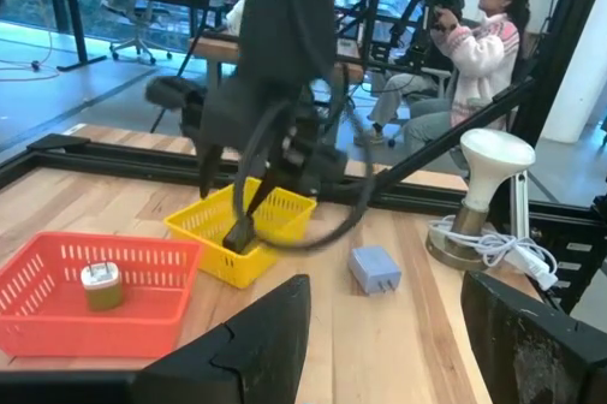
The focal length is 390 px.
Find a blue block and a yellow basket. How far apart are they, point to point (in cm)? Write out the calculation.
Blue block: at (373, 267), depth ≈ 45.9 cm
Yellow basket: at (202, 223), depth ≈ 46.9 cm
Gap in the image plane ≈ 21.2 cm
Depth gap = 46.9 − 45.9 = 1.0 cm
Distance = √(gap in the image plane² + depth gap²) = √(21.2² + 1.0²) = 21.2 cm
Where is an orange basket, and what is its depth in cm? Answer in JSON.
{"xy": [31, 325], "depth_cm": 29.0}
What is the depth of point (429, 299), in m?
0.470
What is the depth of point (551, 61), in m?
0.527
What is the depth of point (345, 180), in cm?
67.0
